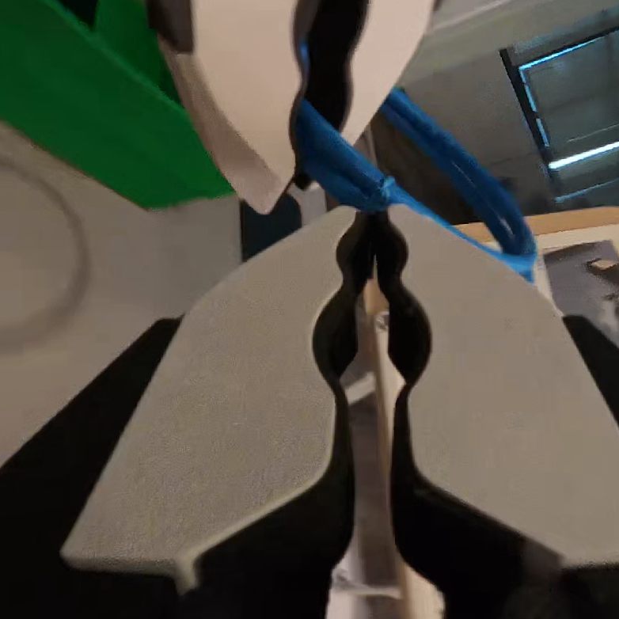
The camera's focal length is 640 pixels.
Camera distance of the spot at (x=17, y=41)? A rough figure will do.
=> 31 cm or so.
In terms of depth, which comes first from the camera: the spot at (x=104, y=294) or the spot at (x=498, y=18)?
=> That's the spot at (x=104, y=294).
What's the z-distance of the spot at (x=377, y=324) from the camera? A rough figure will do.
=> About 44 cm from the camera.
how far apart the spot at (x=17, y=41) and the spot at (x=498, y=18)
A rough figure will do.
=> Approximately 354 cm.
What's the distance from my viewpoint to the spot at (x=236, y=542)? A rough figure will do.
=> Maybe 7 cm.
Between the spot at (x=329, y=203) and the spot at (x=377, y=324), what's the distance? A rough figure will do.
=> roughly 36 cm
